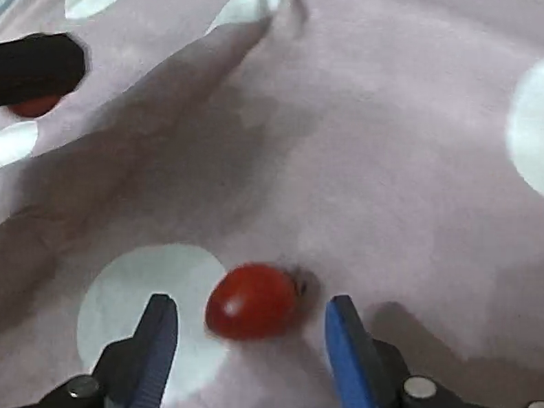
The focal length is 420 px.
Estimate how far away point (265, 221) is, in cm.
17.2
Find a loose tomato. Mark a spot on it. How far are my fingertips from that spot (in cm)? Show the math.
Where the fingertips would meet: pixel (259, 317), depth ≈ 12.9 cm
Loose tomato: pixel (254, 302), depth ≈ 13.4 cm
Ahead = object depth - fingertip depth = 13.4 - 12.9 = 0.5 cm
Right of the fingertips ≈ -0.2 cm
Down from the fingertips ≈ -0.4 cm
Straight-line distance = √(ahead² + right² + down²) = √(0.5² + (-0.2)² + (-0.4)²) = 0.7 cm
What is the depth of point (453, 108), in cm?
17.0
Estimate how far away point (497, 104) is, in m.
0.16
